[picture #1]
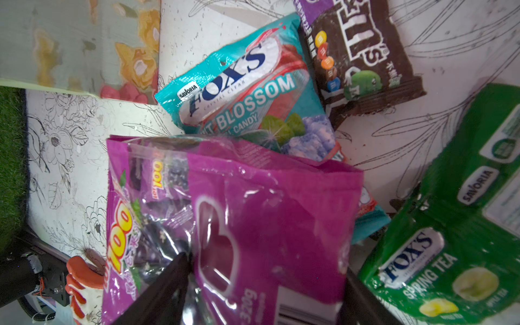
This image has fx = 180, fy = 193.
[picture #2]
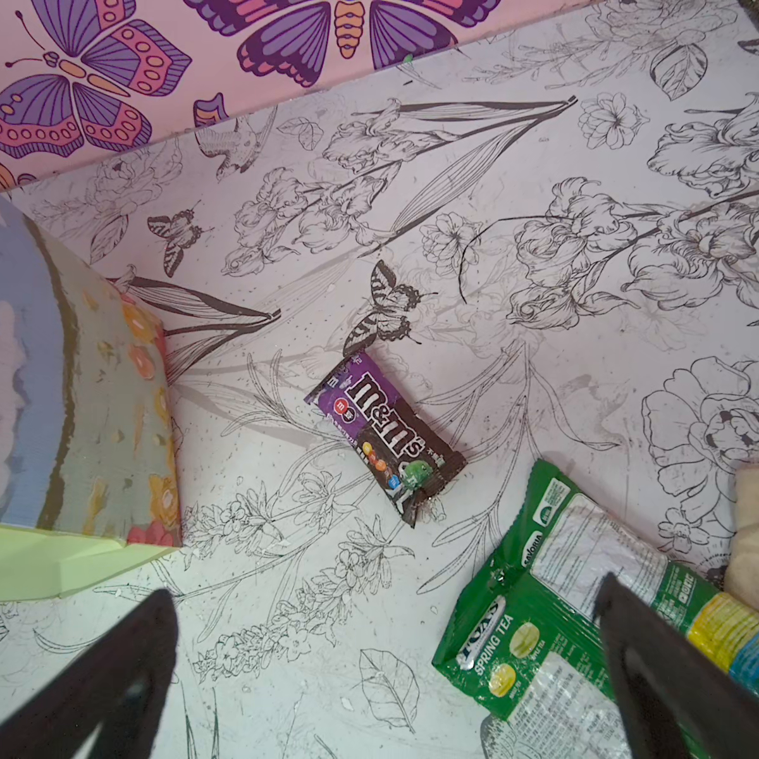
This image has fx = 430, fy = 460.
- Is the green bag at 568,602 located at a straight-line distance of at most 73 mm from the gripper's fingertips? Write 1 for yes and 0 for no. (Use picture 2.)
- 0
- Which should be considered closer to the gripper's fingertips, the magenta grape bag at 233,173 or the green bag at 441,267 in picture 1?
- the magenta grape bag
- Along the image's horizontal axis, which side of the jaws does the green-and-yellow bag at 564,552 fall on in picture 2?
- right
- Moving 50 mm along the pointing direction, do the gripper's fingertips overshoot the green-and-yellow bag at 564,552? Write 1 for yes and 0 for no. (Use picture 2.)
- 0
